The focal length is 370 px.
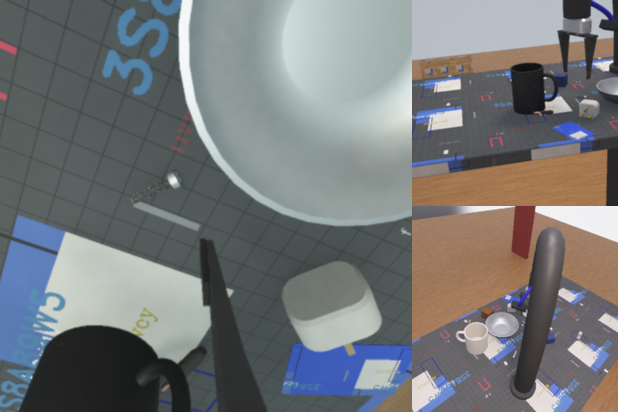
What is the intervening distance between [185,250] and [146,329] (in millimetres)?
69

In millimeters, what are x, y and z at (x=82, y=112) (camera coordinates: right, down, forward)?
(-59, -44, 171)

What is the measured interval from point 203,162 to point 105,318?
124 millimetres

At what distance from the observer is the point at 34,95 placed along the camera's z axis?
6.52 inches

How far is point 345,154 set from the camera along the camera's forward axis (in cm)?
17.5

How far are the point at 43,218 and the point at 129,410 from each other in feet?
0.377

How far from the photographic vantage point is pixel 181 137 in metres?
0.179

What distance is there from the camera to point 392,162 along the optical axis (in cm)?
17.1

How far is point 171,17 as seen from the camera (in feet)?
0.505

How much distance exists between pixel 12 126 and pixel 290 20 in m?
0.135

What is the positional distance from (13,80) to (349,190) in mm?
160

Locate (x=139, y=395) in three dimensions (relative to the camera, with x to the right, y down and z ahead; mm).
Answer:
(-38, 110, 211)

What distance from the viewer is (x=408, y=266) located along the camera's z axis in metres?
0.224

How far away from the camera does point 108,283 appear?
0.220 meters

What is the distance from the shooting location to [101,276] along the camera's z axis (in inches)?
8.56

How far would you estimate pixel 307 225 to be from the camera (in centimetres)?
20.7

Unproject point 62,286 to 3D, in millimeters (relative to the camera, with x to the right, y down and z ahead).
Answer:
(-88, 49, 220)
